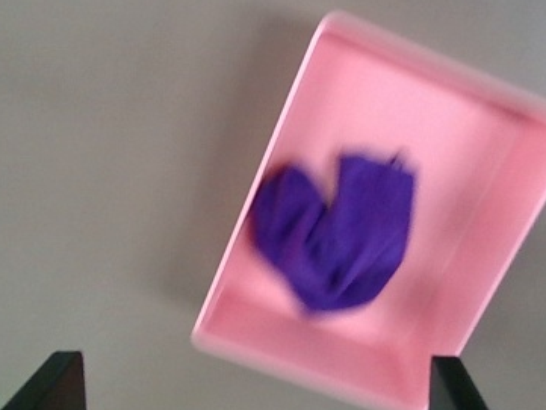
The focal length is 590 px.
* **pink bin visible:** true
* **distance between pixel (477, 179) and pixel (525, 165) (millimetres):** 60
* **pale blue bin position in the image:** no pale blue bin in this image
